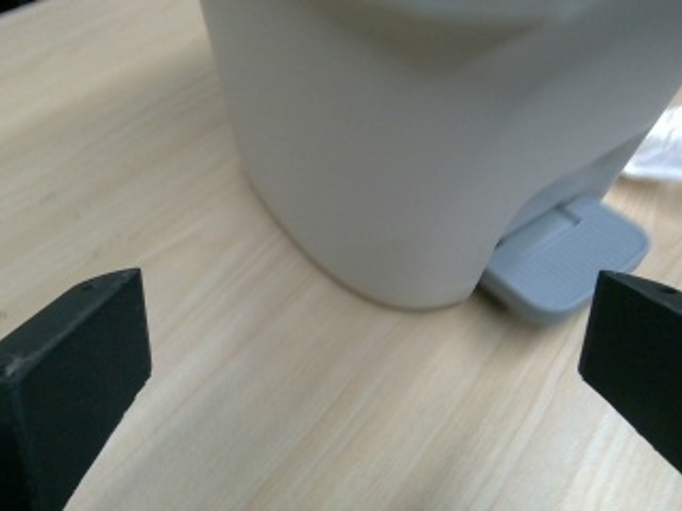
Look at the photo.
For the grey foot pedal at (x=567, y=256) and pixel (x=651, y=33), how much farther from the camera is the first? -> approx. 0.067 metres
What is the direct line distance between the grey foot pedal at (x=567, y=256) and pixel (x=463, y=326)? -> approx. 0.052 metres
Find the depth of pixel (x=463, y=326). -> approx. 0.205 metres
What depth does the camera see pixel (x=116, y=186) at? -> approx. 0.261 metres
